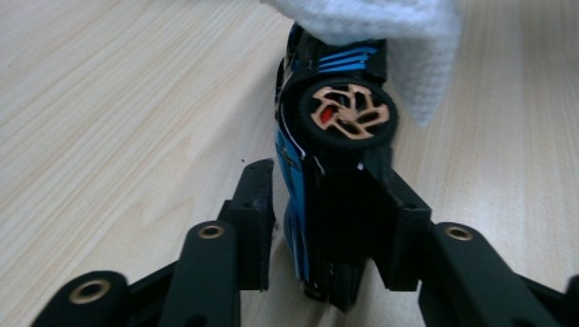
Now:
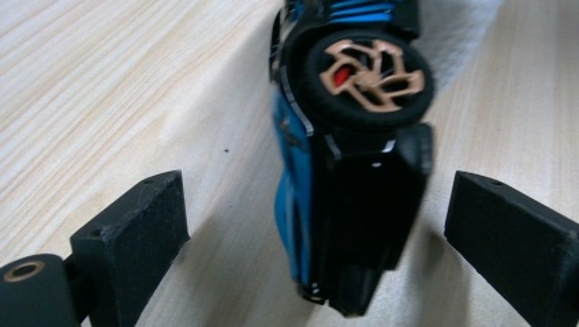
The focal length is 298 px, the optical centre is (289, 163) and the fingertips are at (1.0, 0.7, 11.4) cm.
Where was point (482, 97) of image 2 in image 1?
[459, 101]
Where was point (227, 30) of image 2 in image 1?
[237, 64]
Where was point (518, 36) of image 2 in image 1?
[487, 48]
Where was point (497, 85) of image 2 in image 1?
[472, 90]
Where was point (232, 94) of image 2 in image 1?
[245, 115]
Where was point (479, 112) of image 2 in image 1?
[458, 113]
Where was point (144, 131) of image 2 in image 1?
[173, 150]
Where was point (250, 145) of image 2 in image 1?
[262, 154]
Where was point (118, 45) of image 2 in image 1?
[147, 84]
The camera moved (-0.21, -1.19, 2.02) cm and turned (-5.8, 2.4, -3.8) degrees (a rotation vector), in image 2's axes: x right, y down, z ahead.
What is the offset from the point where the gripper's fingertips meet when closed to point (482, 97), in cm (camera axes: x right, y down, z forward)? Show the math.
In image 1: (459, 101)
Lens distortion: small
With the camera's turn undone = (459, 101) rotated by (5.8, -2.4, 3.8) degrees = (451, 82)
Shift in x = 451 - 482 = -31 px
Pixels from centre = 451 - 289 = 162 px
Depth = (focal length * move right - pixels from centre * move ahead) / shift = (298 * (-0.21) - 162 * 2.02) / (-31) = (-62.58 - 327.24) / (-31) = -389.82 / (-31) = 12.6 cm
Right of the camera = (x - centre x) * depth / focal length = (482 - 289) * 12.6 / 298 = 8.2 cm
Down from the camera = (y - centre y) * depth / focal length = (97 - 163) * 12.6 / 298 = -2.8 cm
From the fingertips = (right, down, depth) - fingertips = (8.2, -2.8, 12.6) - (1.0, 0.7, 11.4) = (7.2, -3.5, 1.2) cm
Would closing now pinch that exact spot? no
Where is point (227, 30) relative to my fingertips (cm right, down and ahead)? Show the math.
In image 1: (237, 64)
Lens distortion: small
With the camera's turn undone = (237, 64) rotated by (5.8, -2.4, 3.8) degrees = (230, 24)
Shift in y = 24 - 30 = -6 px, too small to triangulate
Depth by eye ~ 15.4 cm
Right of the camera = (x - centre x) * depth / focal length = (227 - 289) * 15.4 / 298 = -3.2 cm
Down from the camera = (y - centre y) * depth / focal length = (30 - 163) * 15.4 / 298 = -6.9 cm
From the fingertips = (right, down, depth) - fingertips = (-3.2, -6.9, 15.4) - (1.0, 0.7, 11.4) = (-4.2, -7.6, 4.0) cm
Would closing now pinch that exact spot? no
